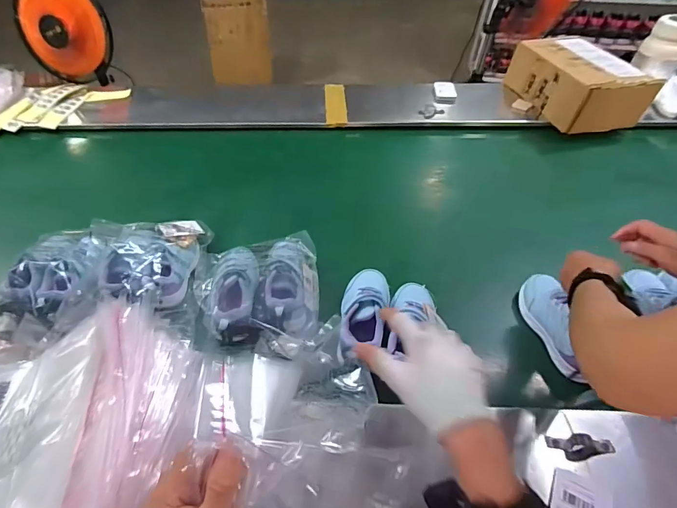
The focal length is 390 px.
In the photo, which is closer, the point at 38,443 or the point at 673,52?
the point at 38,443

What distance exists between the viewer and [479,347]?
3.373ft

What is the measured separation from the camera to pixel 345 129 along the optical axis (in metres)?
1.080

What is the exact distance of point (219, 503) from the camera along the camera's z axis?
0.254 m

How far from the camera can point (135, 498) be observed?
279mm

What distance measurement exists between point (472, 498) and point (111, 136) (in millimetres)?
1145

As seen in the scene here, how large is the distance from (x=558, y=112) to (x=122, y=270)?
3.534ft

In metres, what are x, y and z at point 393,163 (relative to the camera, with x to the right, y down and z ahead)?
(0.147, -0.251, 1.102)

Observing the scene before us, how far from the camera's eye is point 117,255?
61.5cm

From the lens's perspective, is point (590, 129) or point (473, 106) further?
point (473, 106)

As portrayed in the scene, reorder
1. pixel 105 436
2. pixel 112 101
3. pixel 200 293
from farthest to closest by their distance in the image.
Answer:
pixel 112 101, pixel 200 293, pixel 105 436

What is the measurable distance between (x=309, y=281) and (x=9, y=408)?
0.436m

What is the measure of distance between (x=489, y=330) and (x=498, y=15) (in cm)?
118.9

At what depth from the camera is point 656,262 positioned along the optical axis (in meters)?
0.602

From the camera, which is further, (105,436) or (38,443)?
(38,443)

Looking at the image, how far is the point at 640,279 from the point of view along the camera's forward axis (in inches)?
26.88

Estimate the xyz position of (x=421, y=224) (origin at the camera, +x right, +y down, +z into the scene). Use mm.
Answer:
(221, -82, 1098)

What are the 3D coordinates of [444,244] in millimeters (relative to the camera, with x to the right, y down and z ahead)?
(278, -27, 1088)

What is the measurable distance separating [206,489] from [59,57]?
146.9 centimetres

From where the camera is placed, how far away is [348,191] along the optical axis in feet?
3.583

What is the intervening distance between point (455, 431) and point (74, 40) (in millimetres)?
1481

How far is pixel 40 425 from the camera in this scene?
1.153 feet

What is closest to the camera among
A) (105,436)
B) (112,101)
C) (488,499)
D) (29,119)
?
(105,436)
